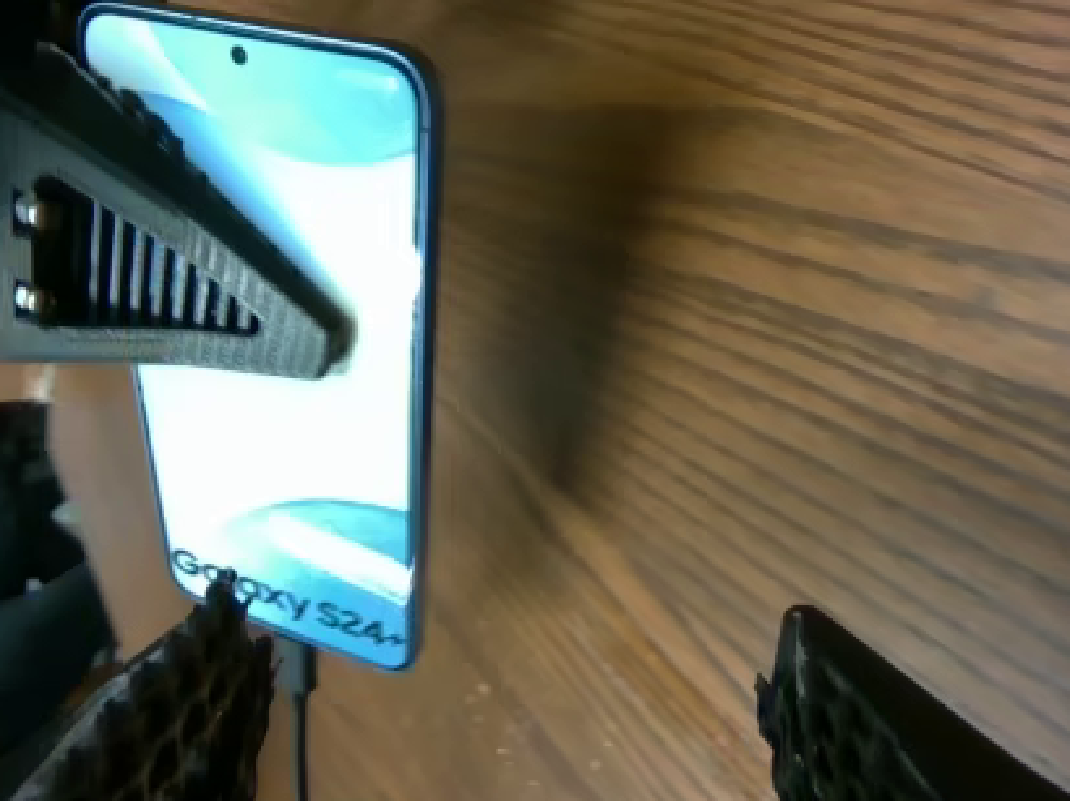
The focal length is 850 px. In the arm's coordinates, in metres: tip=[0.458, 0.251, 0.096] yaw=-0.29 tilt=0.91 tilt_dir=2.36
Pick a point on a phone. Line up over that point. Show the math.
Phone: at (298, 108)
Going straight down, the gripper lands at: (933, 502)
Error right in the picture: about -0.075 m
Error up in the picture: about 0.073 m
Picture right, in the arm's axes = (cos(yaw), sin(yaw)) = (cos(-0.29), sin(-0.29)) = (0.958, -0.286)
Picture up, in the arm's axes = (-sin(yaw), cos(yaw)) = (0.286, 0.958)
Move = error right * picture right + error up * picture up = -0.075 * (0.958, -0.286) + 0.073 * (0.286, 0.958) = (-0.051, 0.091) m
Target = tip + move = (0.458, 0.251) + (-0.051, 0.091) = (0.407, 0.342) m
Length of the move = sqrt((-0.051)^2 + 0.091^2) = 0.104 m
Lined up already (within 0.02 m)? 0.104 >= 0.02, so no
